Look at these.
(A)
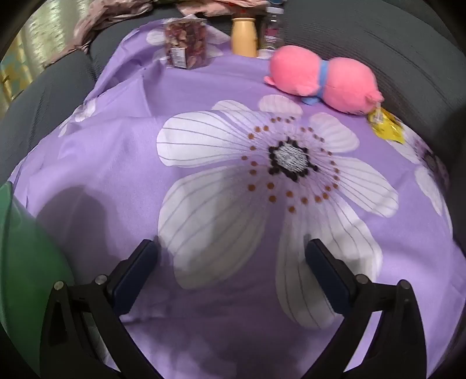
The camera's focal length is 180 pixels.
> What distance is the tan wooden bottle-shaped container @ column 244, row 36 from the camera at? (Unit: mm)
Somewhere near 312 millimetres.
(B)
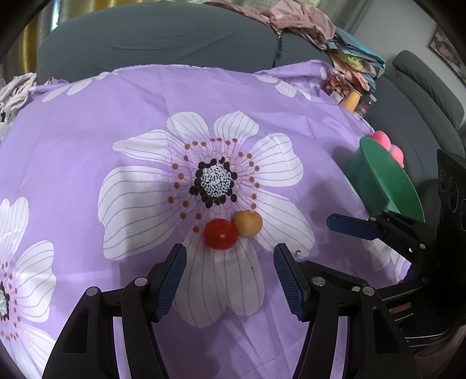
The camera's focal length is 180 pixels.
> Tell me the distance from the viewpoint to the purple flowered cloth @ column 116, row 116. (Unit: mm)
Maybe 193 millimetres.
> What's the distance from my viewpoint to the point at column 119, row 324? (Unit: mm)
Somewhere near 85 millimetres.
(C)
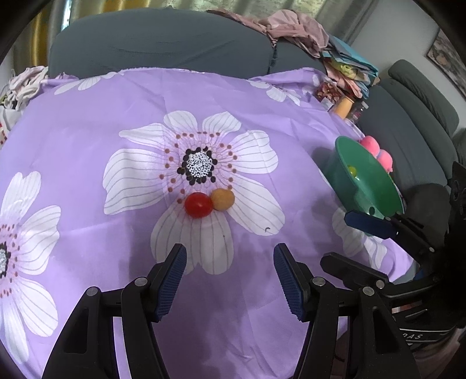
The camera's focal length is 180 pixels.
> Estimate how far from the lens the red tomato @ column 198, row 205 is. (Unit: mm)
Somewhere near 179 millimetres.
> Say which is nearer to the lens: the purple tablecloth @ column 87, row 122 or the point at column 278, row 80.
Going with the purple tablecloth @ column 87, row 122.
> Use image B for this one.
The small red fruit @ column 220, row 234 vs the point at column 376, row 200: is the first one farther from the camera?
No
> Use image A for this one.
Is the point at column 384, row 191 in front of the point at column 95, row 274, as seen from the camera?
No
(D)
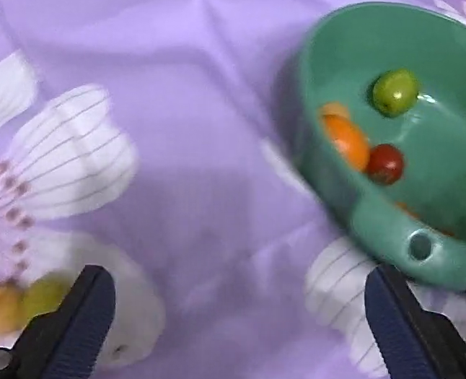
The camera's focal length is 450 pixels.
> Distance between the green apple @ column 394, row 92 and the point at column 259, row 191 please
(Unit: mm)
~146 millimetres
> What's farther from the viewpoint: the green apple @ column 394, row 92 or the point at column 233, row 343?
The green apple @ column 394, row 92, I'd say.
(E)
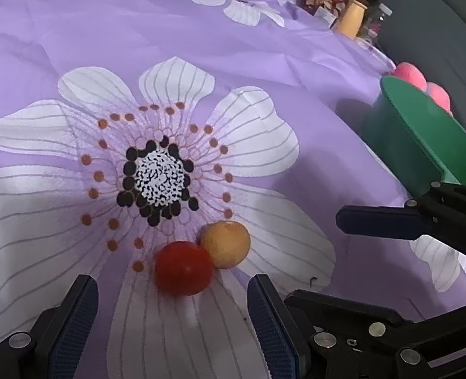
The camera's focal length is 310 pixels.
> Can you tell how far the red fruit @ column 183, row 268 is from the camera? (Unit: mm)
About 137 millimetres.
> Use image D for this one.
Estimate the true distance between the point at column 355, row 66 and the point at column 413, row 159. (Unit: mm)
About 81 millimetres apart.
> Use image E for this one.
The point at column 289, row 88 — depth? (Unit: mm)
Estimated at 274 millimetres.
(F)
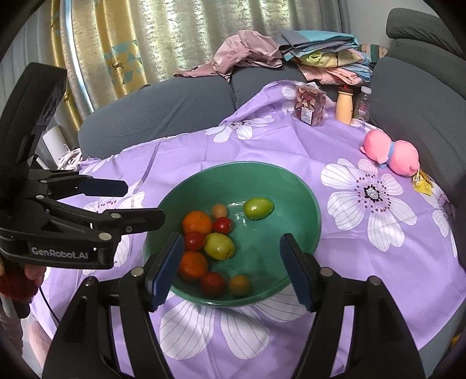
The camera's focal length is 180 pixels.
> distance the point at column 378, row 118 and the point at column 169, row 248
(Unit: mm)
It comes to 684 millimetres.
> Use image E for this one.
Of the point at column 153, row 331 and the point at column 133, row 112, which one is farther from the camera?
That's the point at column 133, row 112.
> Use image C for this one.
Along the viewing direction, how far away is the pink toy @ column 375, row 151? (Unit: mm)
I'd say 499 millimetres.
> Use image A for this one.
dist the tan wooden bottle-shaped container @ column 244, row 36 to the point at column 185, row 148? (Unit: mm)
I get 381 millimetres.
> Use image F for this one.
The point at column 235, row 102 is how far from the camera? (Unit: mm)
It's 589 millimetres away.
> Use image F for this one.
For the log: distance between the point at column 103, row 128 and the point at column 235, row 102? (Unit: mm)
I get 571 millimetres.
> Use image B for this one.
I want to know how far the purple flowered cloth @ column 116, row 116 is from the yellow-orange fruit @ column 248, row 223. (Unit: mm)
That's roughly 226 millimetres.
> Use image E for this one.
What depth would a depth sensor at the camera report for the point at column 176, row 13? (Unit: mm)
Its depth is about 368 millimetres.
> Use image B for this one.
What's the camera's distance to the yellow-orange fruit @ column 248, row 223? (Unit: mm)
That's 155 millimetres.
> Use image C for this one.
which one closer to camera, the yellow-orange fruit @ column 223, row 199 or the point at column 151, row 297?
The point at column 151, row 297 is the nearer one.
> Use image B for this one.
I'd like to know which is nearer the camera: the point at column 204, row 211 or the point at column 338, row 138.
That would be the point at column 204, row 211.
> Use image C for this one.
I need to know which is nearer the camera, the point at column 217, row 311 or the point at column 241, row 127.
It looks like the point at column 217, row 311 is nearer.
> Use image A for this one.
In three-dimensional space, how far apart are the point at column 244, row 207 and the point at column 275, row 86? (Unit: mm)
Just about 213 millimetres.
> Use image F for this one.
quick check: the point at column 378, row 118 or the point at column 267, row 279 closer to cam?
The point at column 267, row 279 sits closer.
